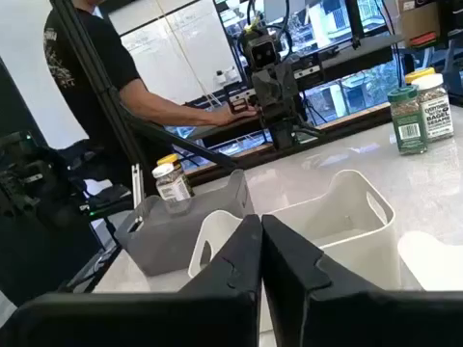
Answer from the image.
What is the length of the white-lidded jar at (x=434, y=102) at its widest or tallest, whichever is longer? About 11.0 cm.
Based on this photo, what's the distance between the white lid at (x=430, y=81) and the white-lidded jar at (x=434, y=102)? Approximately 3.5 cm.
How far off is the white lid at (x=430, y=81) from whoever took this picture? I'd say 51.4 cm.
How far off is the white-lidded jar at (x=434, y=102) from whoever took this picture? Depth: 51.6 cm.
